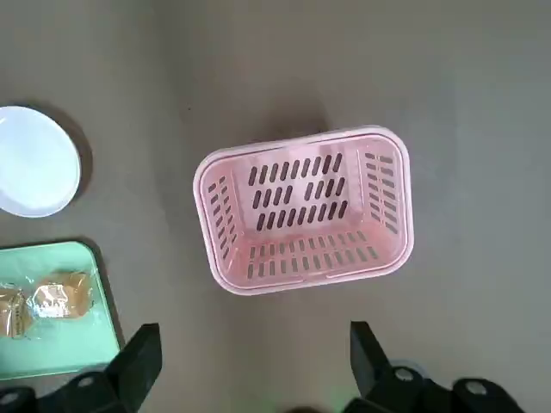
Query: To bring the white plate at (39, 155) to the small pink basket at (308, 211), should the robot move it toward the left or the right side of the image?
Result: right
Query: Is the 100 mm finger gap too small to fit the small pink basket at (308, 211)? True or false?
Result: True
